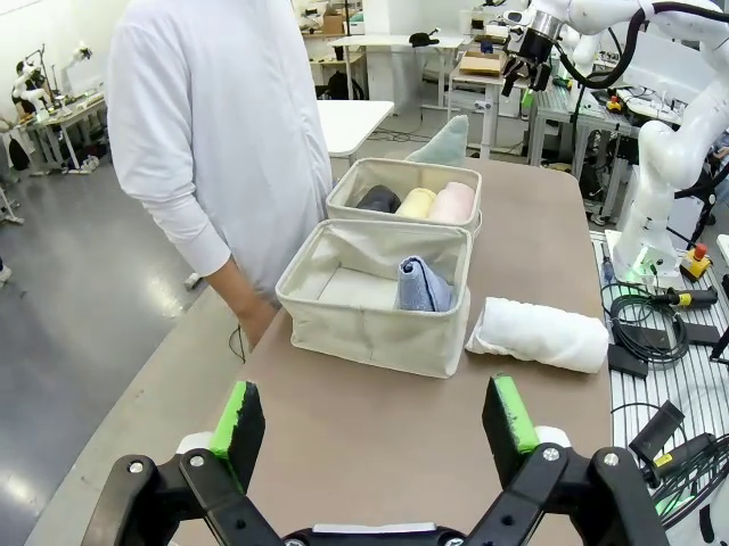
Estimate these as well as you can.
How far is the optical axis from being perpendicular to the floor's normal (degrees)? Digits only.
41
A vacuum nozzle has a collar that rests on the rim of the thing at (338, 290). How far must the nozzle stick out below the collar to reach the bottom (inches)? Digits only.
4.9
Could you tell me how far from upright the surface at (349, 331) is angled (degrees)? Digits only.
3
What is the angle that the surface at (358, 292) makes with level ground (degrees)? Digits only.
1
